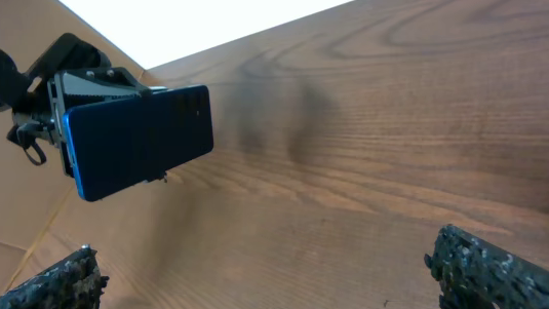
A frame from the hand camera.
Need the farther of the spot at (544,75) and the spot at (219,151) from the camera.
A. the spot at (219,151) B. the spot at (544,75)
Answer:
A. the spot at (219,151)
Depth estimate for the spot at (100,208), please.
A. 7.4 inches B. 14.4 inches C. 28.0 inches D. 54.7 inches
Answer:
C. 28.0 inches
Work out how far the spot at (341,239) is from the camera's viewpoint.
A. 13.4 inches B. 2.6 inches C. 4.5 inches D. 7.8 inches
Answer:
A. 13.4 inches
